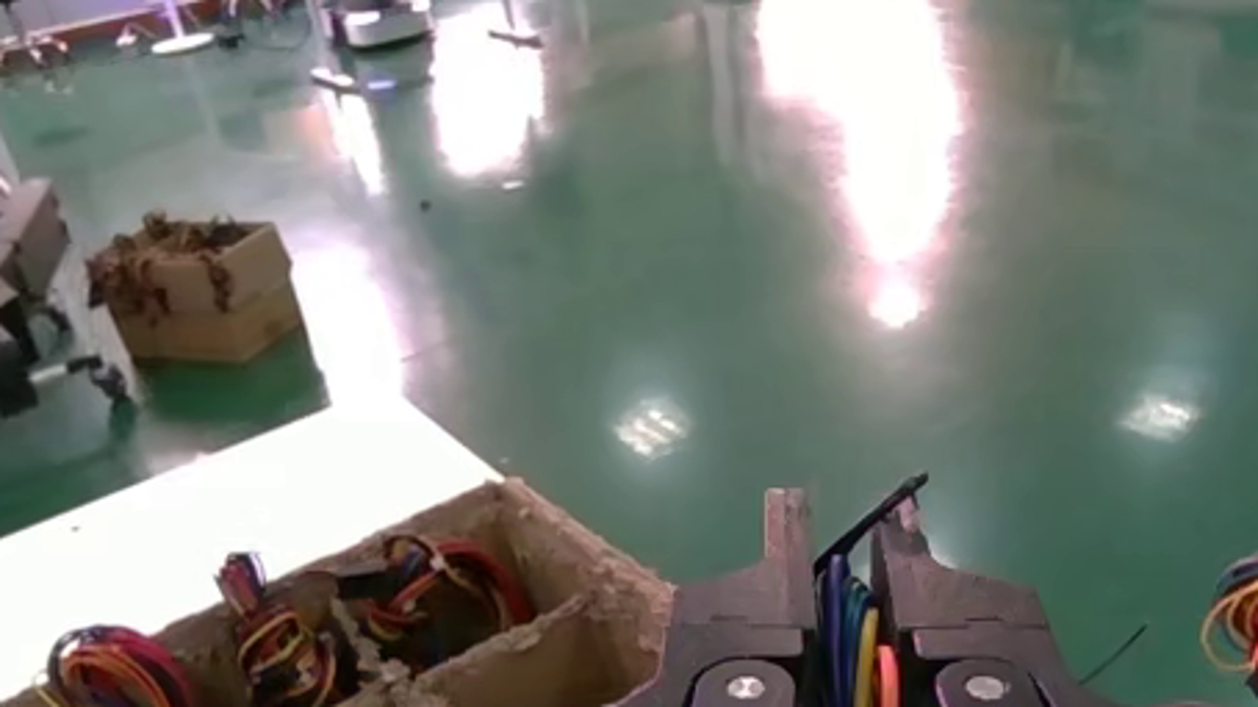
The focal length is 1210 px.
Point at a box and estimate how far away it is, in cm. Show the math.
Location: (192, 281)
Endpoints: (91, 284), (291, 293)
Size in the image = √((291 - 91)² + (293 - 284)²) = 200 px
True size ≈ 50.9 cm
Distance from the camera = focal length · true size / size in the image = 1210 · 50.9 / 200 = 307.9 cm
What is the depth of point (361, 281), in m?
3.57
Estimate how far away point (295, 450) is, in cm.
122.4
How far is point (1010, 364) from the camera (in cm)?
287.5
